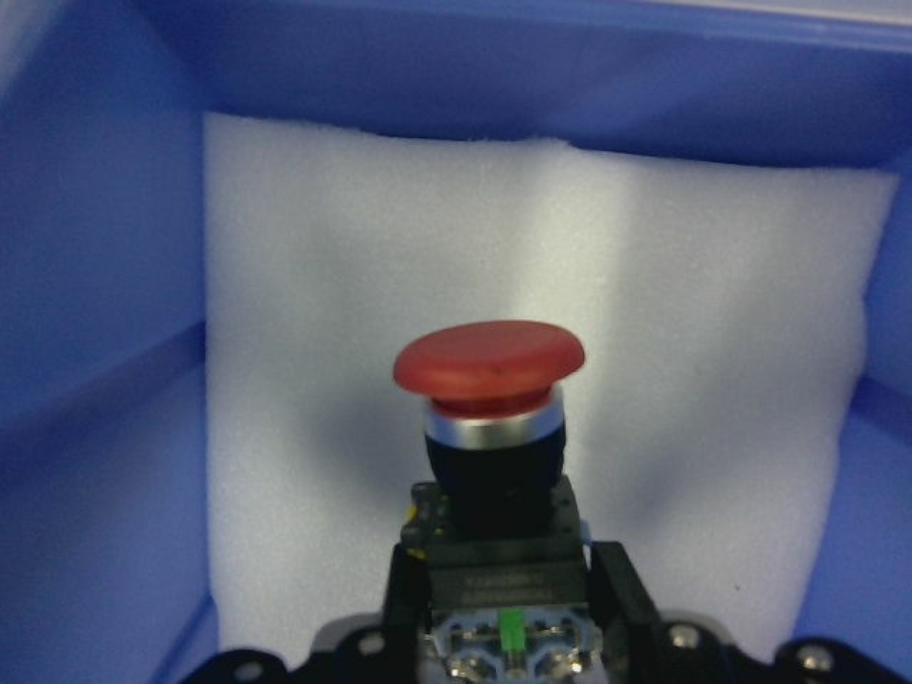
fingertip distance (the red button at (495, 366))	62 millimeters
